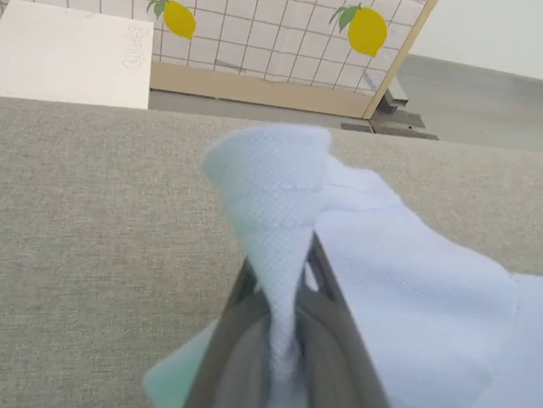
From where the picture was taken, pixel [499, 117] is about 115.7 cm away.
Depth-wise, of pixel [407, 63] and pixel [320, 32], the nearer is pixel [320, 32].
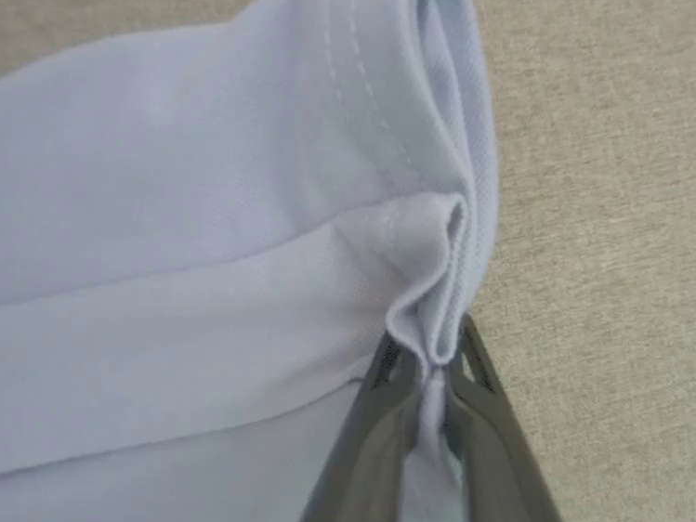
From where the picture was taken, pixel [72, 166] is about 11.5 cm away.
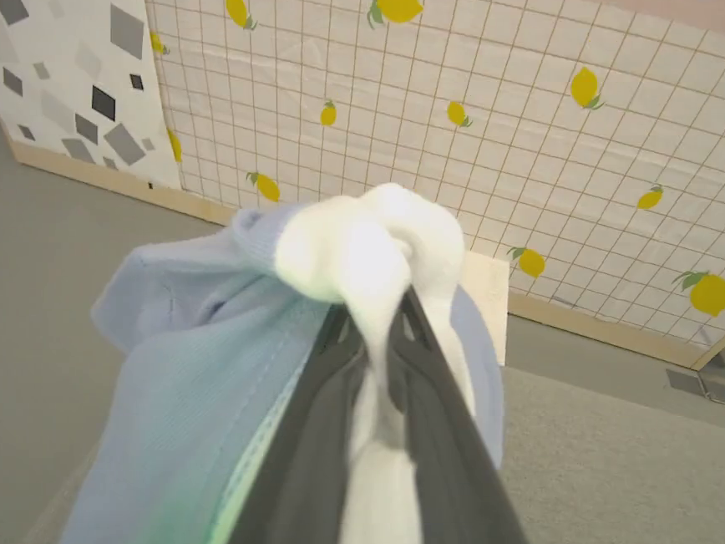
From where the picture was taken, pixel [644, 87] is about 58.9 cm away.
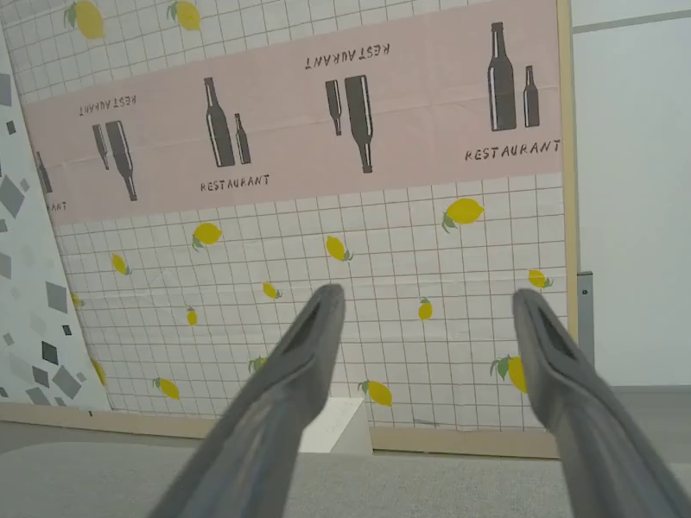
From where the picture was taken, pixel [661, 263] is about 85.3 cm away.
